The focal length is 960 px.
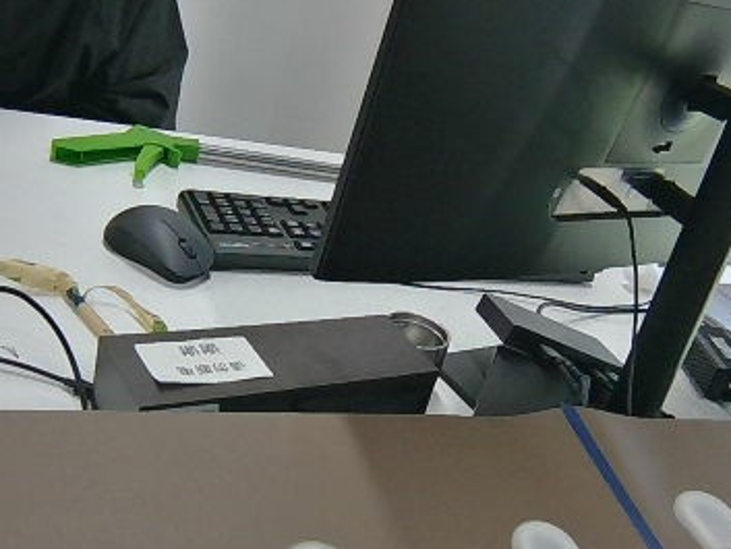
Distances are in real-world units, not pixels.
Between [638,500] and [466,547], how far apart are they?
0.131 m

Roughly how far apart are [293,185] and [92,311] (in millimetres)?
378

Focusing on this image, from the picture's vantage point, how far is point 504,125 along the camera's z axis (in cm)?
62.0

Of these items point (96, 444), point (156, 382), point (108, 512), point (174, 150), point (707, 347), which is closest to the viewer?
point (108, 512)

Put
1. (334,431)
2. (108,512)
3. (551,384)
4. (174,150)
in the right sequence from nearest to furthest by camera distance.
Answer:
(108,512) → (334,431) → (551,384) → (174,150)

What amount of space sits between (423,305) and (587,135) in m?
0.300

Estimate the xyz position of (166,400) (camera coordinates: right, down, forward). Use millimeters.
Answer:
(-122, 78, 587)

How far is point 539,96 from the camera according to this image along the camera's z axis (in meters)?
0.621

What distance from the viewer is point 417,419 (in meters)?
0.567

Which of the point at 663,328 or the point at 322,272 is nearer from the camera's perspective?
the point at 322,272

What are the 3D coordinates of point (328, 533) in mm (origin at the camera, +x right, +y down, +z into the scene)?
(-18, 127, 462)

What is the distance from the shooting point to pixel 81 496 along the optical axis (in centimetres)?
44.6

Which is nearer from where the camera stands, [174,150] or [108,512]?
[108,512]

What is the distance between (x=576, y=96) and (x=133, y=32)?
662mm

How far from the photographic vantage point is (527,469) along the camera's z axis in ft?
1.802

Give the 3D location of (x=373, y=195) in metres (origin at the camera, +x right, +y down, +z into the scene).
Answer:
(0.005, -0.049, 0.604)

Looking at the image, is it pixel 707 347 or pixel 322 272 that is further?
pixel 707 347

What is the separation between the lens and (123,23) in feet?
3.683

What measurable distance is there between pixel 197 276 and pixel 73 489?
0.415 meters

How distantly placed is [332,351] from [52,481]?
270mm

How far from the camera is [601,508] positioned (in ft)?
1.752

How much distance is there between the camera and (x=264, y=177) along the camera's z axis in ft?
3.616

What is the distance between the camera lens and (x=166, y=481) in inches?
18.42
